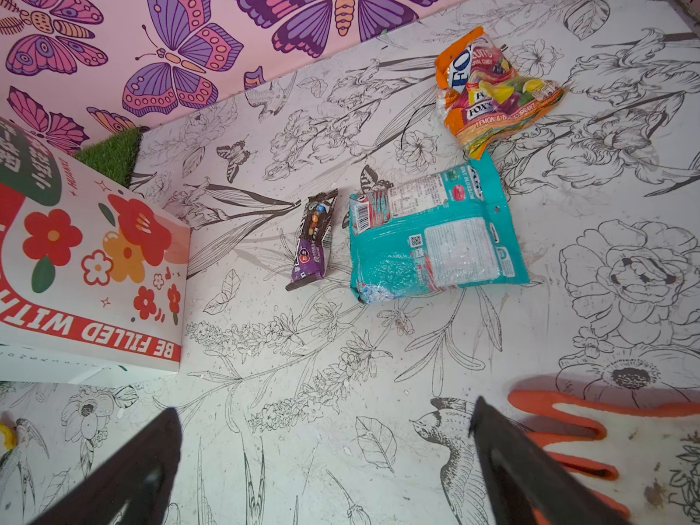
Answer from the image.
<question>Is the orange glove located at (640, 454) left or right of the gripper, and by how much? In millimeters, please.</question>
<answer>211 right</answer>
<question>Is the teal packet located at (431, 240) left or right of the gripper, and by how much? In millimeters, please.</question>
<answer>104 right</answer>
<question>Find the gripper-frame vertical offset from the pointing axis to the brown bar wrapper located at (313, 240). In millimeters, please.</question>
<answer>54 down</answer>
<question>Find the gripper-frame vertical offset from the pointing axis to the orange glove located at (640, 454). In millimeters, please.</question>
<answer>112 down</answer>
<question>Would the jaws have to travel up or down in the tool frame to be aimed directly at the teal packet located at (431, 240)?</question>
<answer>down</answer>
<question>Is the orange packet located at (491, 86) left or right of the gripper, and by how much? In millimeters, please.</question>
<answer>177 right</answer>
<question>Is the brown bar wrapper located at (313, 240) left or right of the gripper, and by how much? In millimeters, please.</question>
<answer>18 left</answer>
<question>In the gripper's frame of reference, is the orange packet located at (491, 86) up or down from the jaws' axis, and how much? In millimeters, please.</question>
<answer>100 up</answer>
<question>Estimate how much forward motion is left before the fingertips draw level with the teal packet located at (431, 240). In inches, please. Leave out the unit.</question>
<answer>8</answer>
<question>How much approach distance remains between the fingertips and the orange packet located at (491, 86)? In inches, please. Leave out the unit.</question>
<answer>12</answer>
